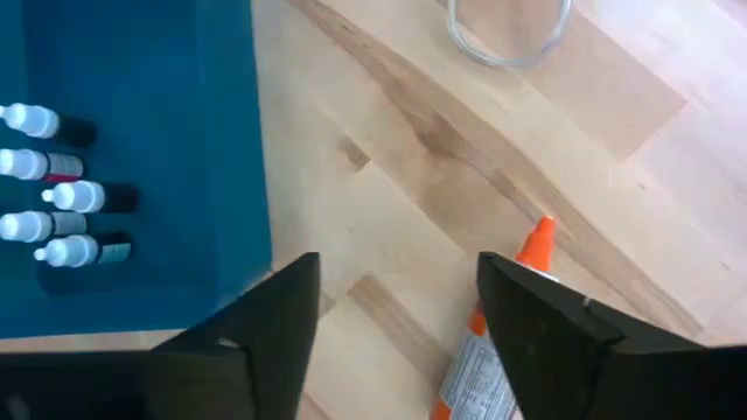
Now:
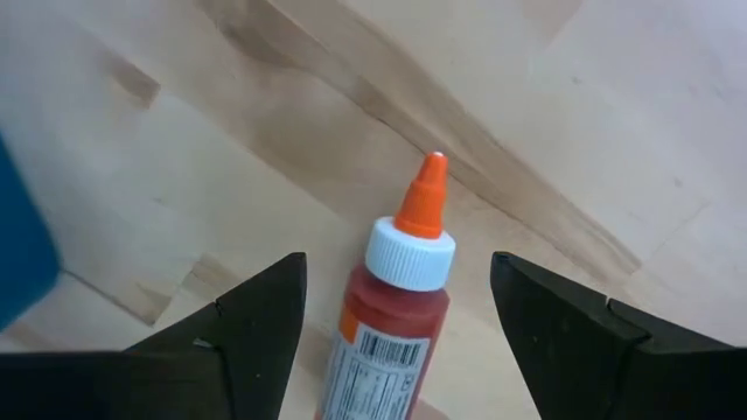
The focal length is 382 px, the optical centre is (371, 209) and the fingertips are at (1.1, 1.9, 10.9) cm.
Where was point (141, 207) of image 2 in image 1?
[336, 232]
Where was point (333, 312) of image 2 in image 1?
[453, 331]
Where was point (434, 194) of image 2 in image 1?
[546, 242]
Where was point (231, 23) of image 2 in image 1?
[422, 130]
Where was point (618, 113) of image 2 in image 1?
[674, 211]
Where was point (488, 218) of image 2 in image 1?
[578, 274]
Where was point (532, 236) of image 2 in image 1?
[612, 291]
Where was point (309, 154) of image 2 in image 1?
[456, 212]
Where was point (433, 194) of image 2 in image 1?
[545, 241]
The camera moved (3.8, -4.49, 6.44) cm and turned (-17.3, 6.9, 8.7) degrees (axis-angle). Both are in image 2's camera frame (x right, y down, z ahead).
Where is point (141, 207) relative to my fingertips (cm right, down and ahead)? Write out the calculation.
Same point in image 1: (336, 232)
Lens distortion: small
Without the rotation = (336, 232) rotated by (17.3, -6.9, -8.7) degrees = (282, 123)
Disparity in x = 282 − 141 = 141 px
Pixels from centre = 282 − 371 = -89 px
Depth = (focal length × move right − pixels from centre × move ahead) / disparity = (382 × 3.8 − (-89) × 6.44) / 141 = (1451.6 − (-573.16)) / 141 = 2024.76 / 141 = 14.4 cm
Right of the camera = (x − centre x) × depth / focal length = (141 − 371) × 14.4 / 382 = -8.7 cm
Down from the camera = (y − centre y) × depth / focal length = (207 − 209) × 14.4 / 382 = -0.1 cm
From the fingertips = (right, down, depth) − fingertips = (-8.7, -0.1, 14.4) − (1.1, 1.9, 10.9) = (-9.8, -2.0, 3.5) cm
Would the fingertips close on that exact spot? no
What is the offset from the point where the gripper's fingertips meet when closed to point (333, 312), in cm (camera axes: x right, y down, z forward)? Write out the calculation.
Same point in image 1: (453, 331)
Lens distortion: small
Without the rotation = (453, 331) rotated by (17.3, -6.9, -8.7) degrees = (411, 202)
Disparity in y = 202 − 312 = -110 px
Pixels from centre = 202 − 209 = -7 px
Depth = (focal length × move down − pixels from centre × move ahead) / disparity = (382 × (-4.49) − (-7) × 6.44) / (-110) = (-1715.18 − (-45.08)) / (-110) = -1670.1 / (-110) = 15.2 cm
Right of the camera = (x − centre x) × depth / focal length = (333 − 371) × 15.2 / 382 = -1.5 cm
Down from the camera = (y − centre y) × depth / focal length = (312 − 209) × 15.2 / 382 = 4.1 cm
From the fingertips = (right, down, depth) − fingertips = (-1.5, 4.1, 15.2) − (1.1, 1.9, 10.9) = (-2.6, 2.2, 4.3) cm
Would the fingertips close on that exact spot? no
